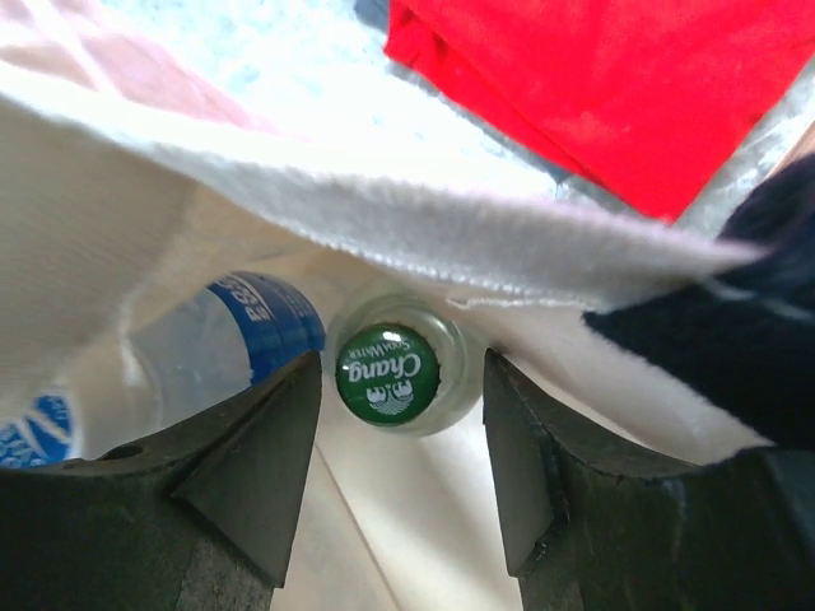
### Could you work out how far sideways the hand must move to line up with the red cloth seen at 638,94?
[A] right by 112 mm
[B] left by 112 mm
A

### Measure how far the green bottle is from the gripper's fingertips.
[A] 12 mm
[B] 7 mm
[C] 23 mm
C

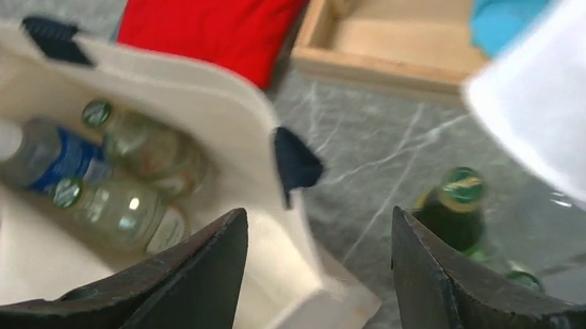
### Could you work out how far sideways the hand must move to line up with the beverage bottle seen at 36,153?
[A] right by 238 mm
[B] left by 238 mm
B

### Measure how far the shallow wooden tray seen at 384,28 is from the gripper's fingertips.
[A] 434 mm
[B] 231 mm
A

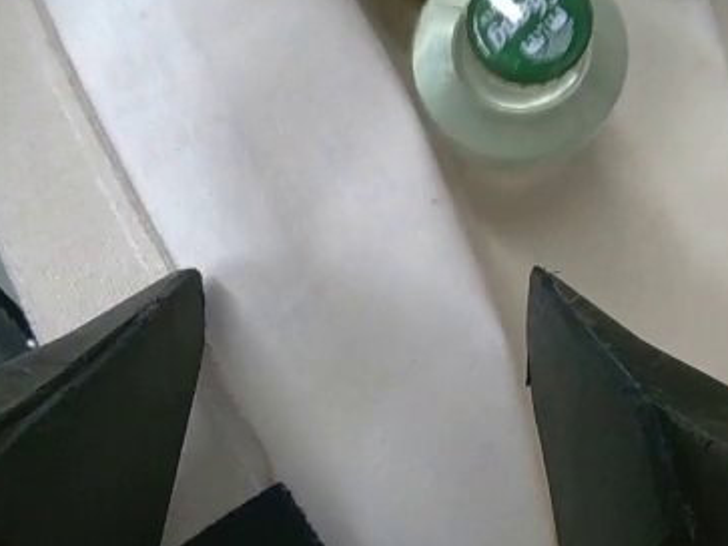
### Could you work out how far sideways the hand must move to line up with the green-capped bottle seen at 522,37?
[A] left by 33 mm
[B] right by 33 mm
B

